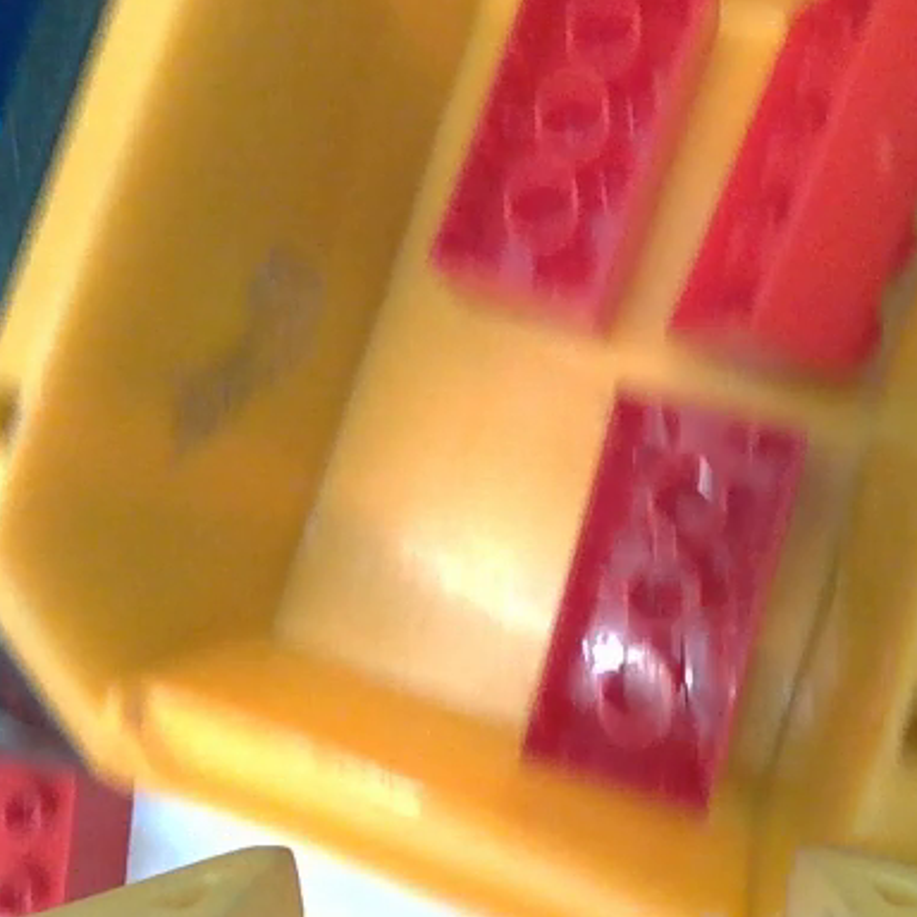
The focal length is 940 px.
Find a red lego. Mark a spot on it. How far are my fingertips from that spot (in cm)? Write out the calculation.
Where the fingertips would meet: pixel (544, 895), depth ≈ 9.3 cm
Red lego: pixel (610, 41), depth ≈ 16.0 cm
Forward = object depth - fingertip depth = 16.0 - 9.3 = 6.7 cm
Right of the fingertips ≈ 1.2 cm
Down from the fingertips ≈ -12.1 cm
Straight-line distance = √(forward² + right² + down²) = √(6.7² + 1.2² + (-12.1)²) = 13.9 cm
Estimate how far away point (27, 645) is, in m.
0.130
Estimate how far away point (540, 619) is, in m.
0.177
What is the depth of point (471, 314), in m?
0.184
